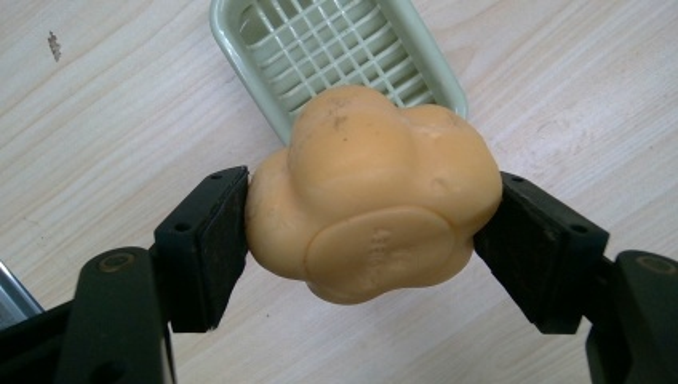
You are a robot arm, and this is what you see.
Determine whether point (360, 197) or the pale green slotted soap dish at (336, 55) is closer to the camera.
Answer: Looks like point (360, 197).
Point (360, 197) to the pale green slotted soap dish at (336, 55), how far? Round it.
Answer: Close to 13 cm.
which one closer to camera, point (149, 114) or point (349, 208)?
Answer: Point (349, 208) is the nearer one.
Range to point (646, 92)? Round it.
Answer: Somewhere near 19 cm.
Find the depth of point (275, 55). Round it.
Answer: Close to 18 cm.
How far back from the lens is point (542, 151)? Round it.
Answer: Maybe 20 cm.
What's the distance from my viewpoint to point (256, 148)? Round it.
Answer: Close to 20 cm.
